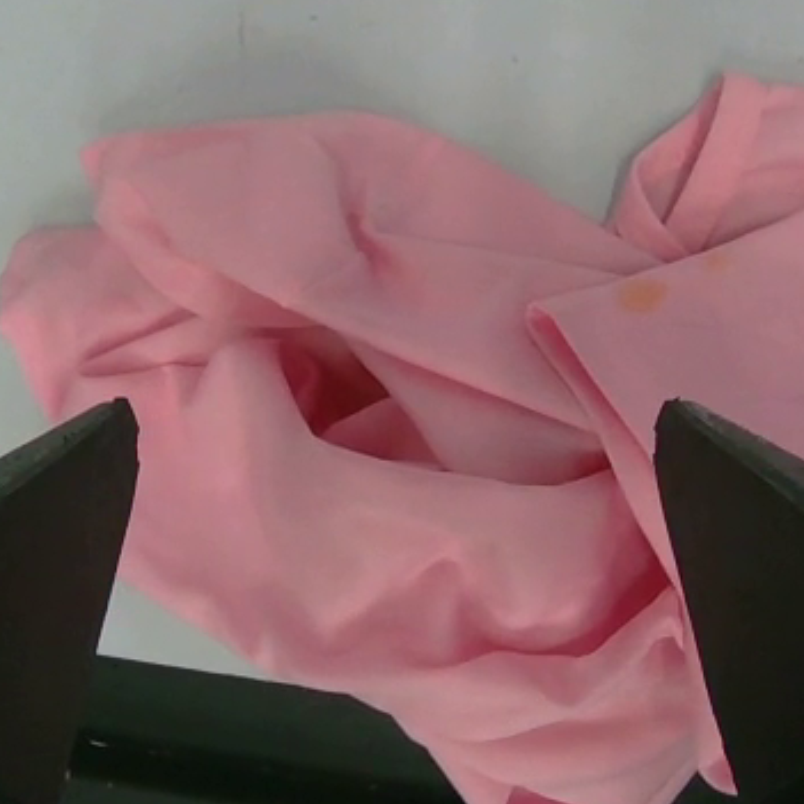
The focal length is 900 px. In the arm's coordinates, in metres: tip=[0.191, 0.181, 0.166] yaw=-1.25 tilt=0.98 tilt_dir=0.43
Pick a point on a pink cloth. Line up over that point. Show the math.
Pink cloth: pixel (395, 367)
Where the gripper would land: (456, 413)
Gap right in the picture ~ -0.017 m
Gap up in the picture ~ 0.013 m
Picture right, in the arm's axes = (cos(yaw), sin(yaw)) = (cos(-1.25), sin(-1.25)) = (0.315, -0.949)
Picture up, in the arm's axes = (-sin(yaw), cos(yaw)) = (0.949, 0.315)
Move = gap right * picture right + gap up * picture up = -0.017 * (0.315, -0.949) + 0.013 * (0.949, 0.315) = (0.007, 0.020) m
Goal = tip + move = (0.191, 0.181) + (0.007, 0.020) = (0.198, 0.201) m
Length of the move = sqrt(0.007**2 + 0.020**2) = 0.021 m
Lined up already (within 0.02 m)? 0.021 >= 0.02, so no
